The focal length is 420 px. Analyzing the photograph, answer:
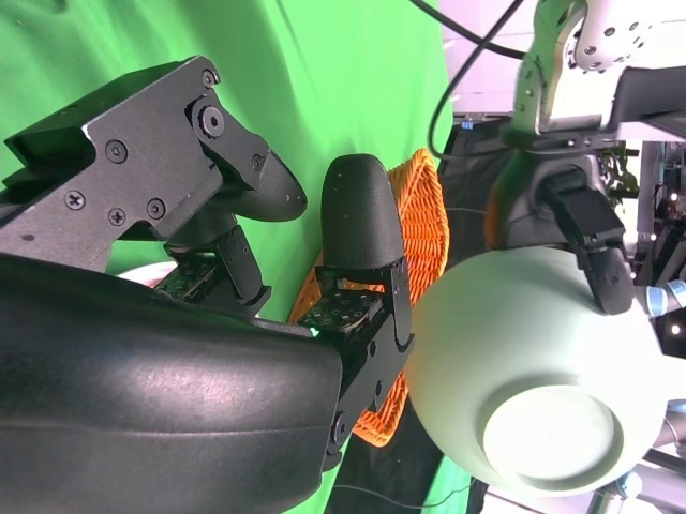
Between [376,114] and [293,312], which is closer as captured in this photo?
[293,312]

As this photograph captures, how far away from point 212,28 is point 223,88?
38mm

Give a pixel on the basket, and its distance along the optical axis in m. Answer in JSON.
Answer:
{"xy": [426, 230], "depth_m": 0.551}

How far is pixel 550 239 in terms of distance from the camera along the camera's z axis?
0.314 metres

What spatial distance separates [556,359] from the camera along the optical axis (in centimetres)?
25.7

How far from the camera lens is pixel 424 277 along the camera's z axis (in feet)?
1.794

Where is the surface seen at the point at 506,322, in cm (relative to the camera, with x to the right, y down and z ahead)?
(10.5, 4.4, 27.5)

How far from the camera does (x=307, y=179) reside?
395 millimetres

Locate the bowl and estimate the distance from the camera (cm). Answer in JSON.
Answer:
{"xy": [536, 387], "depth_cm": 25.5}

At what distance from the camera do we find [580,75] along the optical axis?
0.263 meters

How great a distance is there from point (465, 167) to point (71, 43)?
1071 mm

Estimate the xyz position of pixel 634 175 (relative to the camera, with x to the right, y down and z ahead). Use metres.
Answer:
(2.808, -0.797, 4.045)

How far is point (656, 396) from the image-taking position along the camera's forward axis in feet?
0.852

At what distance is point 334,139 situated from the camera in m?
0.432

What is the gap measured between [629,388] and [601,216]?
0.109 metres

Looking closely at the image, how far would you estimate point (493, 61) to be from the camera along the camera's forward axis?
229.8 cm

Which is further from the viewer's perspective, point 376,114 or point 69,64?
point 376,114

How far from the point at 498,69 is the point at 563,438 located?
2462 millimetres

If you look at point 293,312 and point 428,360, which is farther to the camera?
point 293,312
